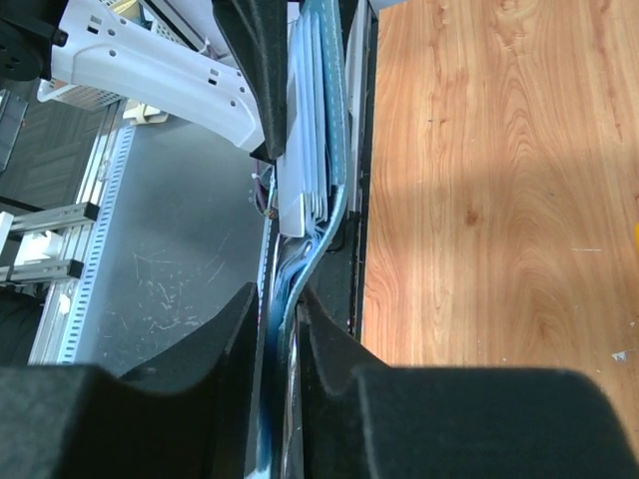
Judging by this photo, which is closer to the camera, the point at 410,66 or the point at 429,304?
the point at 429,304

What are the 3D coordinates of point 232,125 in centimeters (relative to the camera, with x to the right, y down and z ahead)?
(-8.5, -11.0, 41.0)

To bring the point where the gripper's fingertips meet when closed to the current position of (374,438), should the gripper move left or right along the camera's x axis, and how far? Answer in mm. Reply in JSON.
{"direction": "right", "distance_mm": 18}

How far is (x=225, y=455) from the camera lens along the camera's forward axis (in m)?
0.075

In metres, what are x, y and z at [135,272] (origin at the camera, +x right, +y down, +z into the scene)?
(-0.291, 0.053, 0.660)

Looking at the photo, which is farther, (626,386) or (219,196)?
(219,196)

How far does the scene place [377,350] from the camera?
450 millimetres

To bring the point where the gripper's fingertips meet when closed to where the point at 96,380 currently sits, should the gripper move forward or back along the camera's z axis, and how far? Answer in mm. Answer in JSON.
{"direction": "back", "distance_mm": 115}

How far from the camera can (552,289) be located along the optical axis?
15.71 inches

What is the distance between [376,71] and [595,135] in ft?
0.909

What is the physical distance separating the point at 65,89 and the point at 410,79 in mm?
667

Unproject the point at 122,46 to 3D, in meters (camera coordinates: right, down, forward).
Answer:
(-0.167, -0.163, 0.350)

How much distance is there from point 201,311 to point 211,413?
53.3cm

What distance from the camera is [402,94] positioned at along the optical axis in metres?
0.553

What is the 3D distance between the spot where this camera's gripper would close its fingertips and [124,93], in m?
0.315

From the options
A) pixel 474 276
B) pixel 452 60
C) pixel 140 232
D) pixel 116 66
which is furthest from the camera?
pixel 140 232

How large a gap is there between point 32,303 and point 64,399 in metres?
0.985

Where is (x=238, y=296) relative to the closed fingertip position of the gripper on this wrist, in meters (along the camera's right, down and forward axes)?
(-0.010, -0.001, -0.021)

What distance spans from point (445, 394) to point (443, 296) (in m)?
0.425

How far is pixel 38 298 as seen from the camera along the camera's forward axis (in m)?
0.847

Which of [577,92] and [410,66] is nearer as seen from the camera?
[577,92]

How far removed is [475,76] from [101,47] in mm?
405

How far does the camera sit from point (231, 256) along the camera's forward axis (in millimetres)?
582

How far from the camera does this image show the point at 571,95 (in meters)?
0.455

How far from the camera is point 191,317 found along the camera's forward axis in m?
0.574

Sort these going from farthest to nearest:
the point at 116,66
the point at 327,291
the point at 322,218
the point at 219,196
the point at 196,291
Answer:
1. the point at 219,196
2. the point at 196,291
3. the point at 327,291
4. the point at 116,66
5. the point at 322,218

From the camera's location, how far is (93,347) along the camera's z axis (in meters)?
0.644
